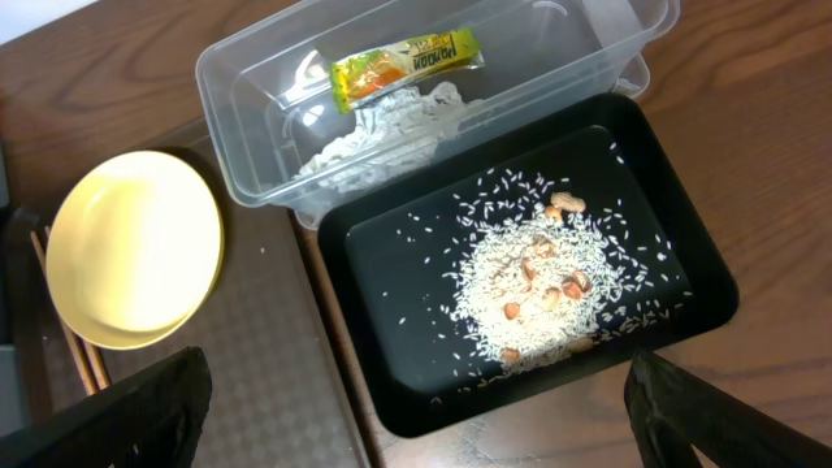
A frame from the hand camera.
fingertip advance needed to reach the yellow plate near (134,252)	0.292 m.
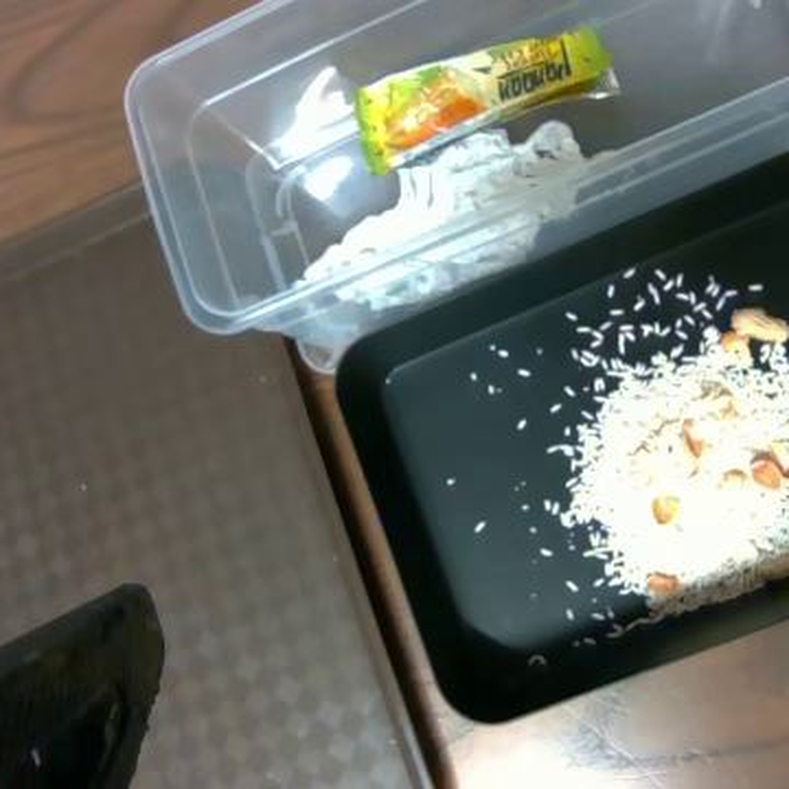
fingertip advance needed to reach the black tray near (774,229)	0.287 m.
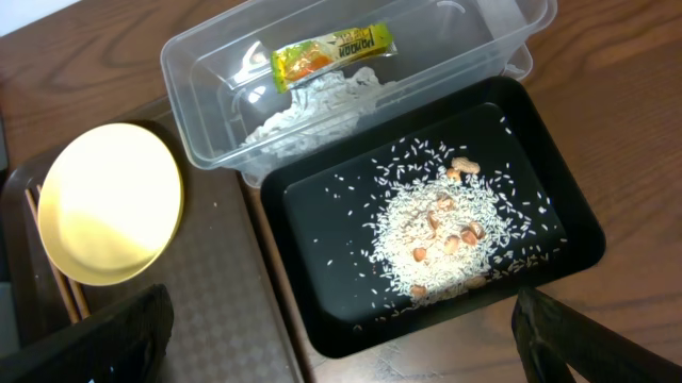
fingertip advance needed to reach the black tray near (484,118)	0.285 m.
